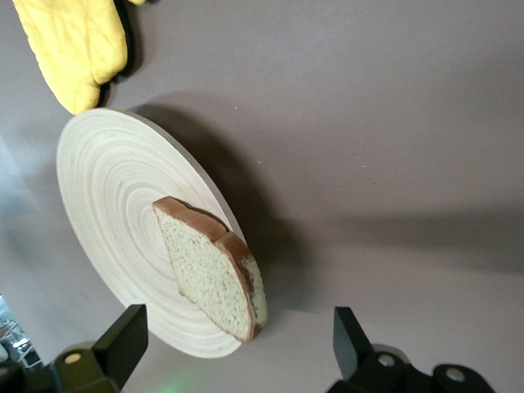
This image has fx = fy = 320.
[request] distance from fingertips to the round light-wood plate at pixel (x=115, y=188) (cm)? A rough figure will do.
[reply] The separation between the fingertips and the round light-wood plate measures 27cm.
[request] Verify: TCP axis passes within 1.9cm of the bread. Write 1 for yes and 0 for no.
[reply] 0
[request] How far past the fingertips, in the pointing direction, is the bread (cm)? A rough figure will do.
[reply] The remaining forward travel before the fingers are even with the bread is 9cm.
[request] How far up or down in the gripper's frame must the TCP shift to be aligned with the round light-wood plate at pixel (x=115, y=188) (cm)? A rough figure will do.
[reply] For the arm to point straight at the round light-wood plate at pixel (x=115, y=188), its up/down shift in the gripper frame is 5cm up.
